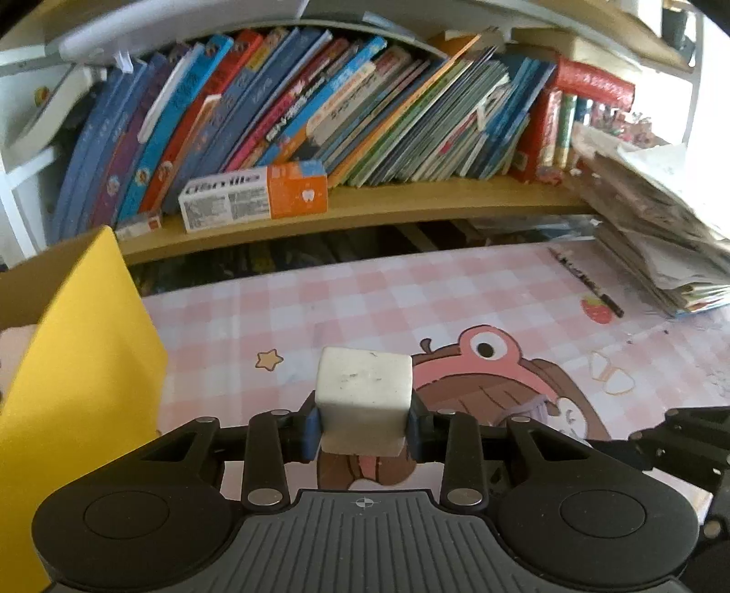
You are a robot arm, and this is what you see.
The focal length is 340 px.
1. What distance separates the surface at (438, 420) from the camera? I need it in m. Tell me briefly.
Roughly 0.101m.
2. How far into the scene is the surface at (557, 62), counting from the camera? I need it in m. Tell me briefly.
Approximately 0.319m.
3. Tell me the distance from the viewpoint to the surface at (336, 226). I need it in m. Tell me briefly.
Close to 0.326m.
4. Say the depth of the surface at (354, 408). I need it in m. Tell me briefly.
Around 0.114m.
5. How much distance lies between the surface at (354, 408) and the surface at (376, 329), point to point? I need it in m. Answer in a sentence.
It's about 0.152m.
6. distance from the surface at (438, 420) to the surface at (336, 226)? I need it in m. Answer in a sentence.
The distance is about 0.261m.
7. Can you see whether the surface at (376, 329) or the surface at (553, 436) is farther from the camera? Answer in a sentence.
I think the surface at (376, 329).
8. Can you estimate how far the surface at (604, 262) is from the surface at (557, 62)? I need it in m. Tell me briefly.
Estimated: 0.289m.
